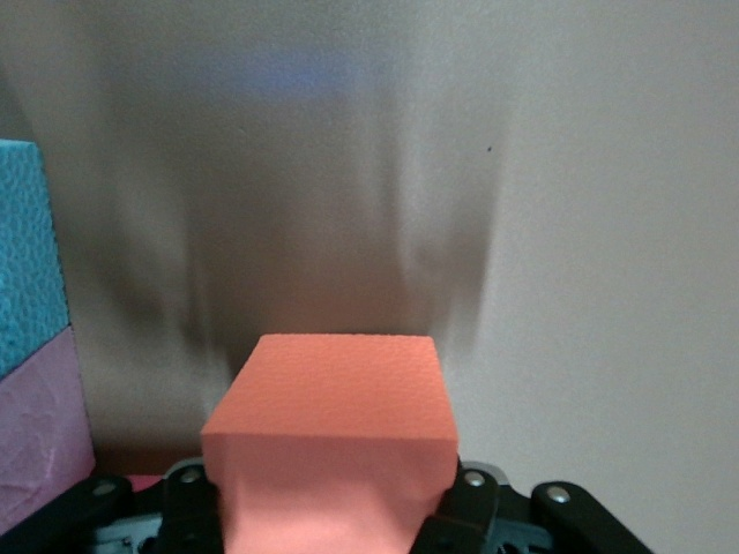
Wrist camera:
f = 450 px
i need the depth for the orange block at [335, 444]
9.9 centimetres.
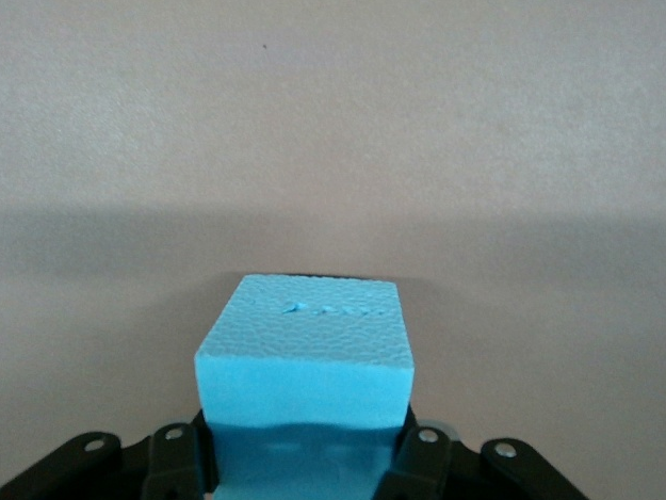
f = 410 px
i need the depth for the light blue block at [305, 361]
10.7 centimetres.
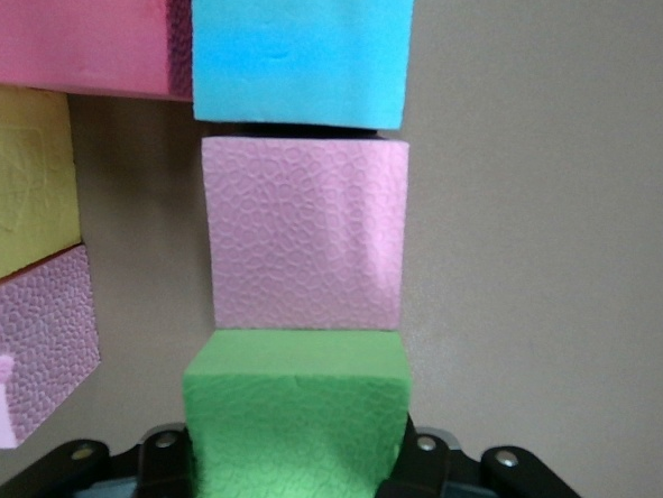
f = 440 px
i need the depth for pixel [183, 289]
20.0 centimetres.
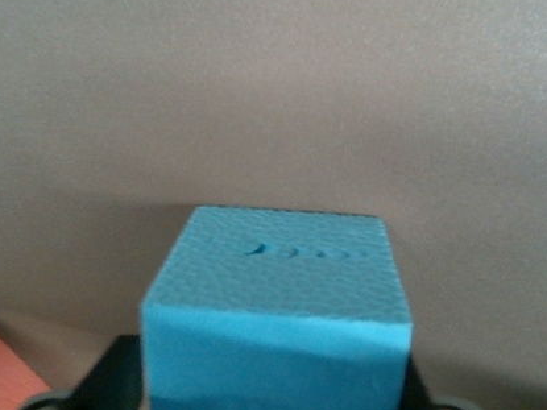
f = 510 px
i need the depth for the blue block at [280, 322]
11.1 centimetres.
